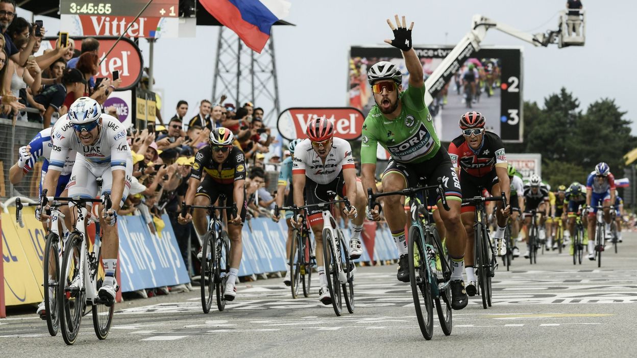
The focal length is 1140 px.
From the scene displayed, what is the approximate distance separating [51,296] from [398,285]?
28.3 ft

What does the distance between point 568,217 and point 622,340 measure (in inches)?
756

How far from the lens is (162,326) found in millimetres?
10711

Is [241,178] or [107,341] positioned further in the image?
[241,178]

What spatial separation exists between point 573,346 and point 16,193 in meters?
7.78

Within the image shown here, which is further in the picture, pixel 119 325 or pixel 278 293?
pixel 278 293

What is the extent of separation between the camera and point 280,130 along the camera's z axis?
92.9 feet

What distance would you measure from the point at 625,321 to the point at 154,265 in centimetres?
813

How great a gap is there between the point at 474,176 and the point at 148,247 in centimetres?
517

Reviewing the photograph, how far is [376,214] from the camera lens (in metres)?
9.10

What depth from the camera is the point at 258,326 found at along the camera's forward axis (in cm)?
1037

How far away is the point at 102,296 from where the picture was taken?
9.53 meters

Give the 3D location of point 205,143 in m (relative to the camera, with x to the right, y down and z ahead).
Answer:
(-1.85, -0.59, 18.73)

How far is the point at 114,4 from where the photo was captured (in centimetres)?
2084

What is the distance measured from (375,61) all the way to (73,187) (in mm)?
42762

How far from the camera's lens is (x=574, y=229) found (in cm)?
2445

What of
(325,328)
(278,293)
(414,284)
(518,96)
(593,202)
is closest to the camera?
(414,284)

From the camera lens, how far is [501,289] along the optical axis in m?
15.4

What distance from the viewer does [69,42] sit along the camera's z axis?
15203 millimetres

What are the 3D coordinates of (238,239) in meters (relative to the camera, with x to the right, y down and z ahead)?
(-0.95, 0.71, 13.46)

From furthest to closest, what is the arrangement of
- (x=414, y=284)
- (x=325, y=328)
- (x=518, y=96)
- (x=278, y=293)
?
(x=518, y=96), (x=278, y=293), (x=325, y=328), (x=414, y=284)

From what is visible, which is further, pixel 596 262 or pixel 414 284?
pixel 596 262

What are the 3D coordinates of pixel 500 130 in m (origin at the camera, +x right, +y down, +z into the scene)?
(8.34, -2.23, 52.41)
